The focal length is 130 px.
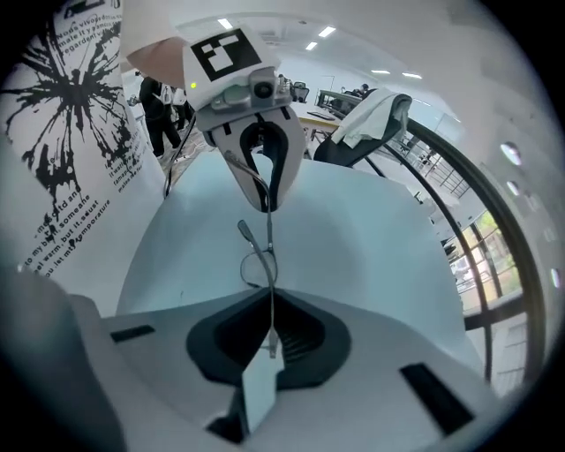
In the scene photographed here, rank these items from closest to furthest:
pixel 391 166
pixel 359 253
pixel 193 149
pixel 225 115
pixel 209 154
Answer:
pixel 225 115 → pixel 359 253 → pixel 209 154 → pixel 193 149 → pixel 391 166

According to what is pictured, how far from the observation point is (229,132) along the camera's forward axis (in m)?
0.121

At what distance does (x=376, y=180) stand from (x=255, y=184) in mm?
474

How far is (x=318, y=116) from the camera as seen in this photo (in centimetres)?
90.7

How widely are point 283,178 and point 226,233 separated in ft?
0.440

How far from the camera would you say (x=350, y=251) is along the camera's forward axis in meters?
0.221

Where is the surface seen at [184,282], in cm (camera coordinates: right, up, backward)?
(-13.2, -8.3, -15.9)

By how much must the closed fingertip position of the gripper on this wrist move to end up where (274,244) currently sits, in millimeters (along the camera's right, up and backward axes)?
(3, 22, -106)

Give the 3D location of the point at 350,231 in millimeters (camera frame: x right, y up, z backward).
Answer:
(149, -14, -246)

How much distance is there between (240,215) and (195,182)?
15.4 centimetres

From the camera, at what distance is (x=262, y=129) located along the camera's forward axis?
13.2cm

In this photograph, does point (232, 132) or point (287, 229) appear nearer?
point (232, 132)

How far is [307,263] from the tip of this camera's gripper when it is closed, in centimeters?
10.9

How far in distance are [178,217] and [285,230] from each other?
0.201 meters

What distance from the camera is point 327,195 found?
299 mm

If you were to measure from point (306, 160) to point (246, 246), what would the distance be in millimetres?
334

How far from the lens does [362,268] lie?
0.203 meters

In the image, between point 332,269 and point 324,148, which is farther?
point 324,148

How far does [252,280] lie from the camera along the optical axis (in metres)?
0.176

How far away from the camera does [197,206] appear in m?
0.237

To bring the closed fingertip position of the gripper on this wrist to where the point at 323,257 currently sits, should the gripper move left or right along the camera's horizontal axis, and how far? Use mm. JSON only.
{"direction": "right", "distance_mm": 84}

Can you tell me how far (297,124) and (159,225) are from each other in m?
0.278

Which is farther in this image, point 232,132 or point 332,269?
point 332,269

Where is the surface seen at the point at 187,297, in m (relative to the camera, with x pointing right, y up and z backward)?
(-0.122, -0.100, -0.149)

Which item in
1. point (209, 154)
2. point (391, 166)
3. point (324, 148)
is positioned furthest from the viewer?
point (391, 166)

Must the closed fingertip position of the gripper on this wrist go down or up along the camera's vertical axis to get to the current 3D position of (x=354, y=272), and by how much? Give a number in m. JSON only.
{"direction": "down", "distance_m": 0.027}

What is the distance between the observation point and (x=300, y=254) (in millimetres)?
207
